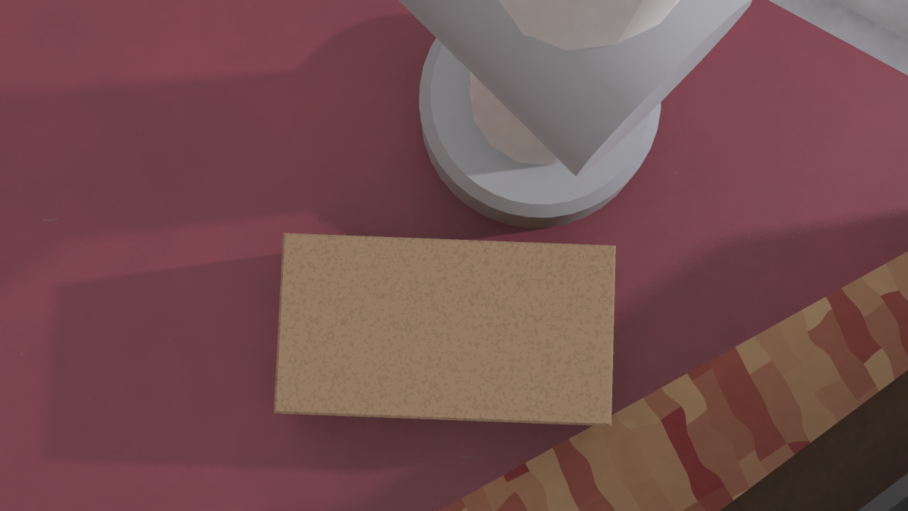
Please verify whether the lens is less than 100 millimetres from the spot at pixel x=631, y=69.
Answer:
No
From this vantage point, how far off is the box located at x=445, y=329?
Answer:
430 millimetres
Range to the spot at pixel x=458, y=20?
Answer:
330 millimetres
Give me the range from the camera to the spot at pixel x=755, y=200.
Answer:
486 millimetres
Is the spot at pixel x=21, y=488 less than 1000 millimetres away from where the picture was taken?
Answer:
Yes
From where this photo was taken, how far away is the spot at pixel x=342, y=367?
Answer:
428 millimetres
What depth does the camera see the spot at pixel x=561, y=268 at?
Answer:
432 millimetres
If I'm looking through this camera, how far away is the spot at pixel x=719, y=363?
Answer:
479 millimetres
